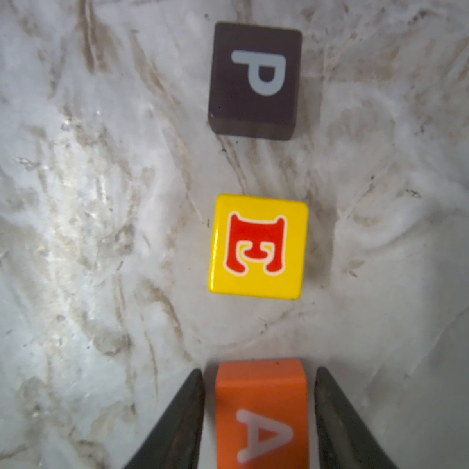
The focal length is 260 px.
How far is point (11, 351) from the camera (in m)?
0.096
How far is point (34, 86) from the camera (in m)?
0.098
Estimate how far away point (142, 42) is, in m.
0.099
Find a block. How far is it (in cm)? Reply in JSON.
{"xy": [256, 52], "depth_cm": 8.6}
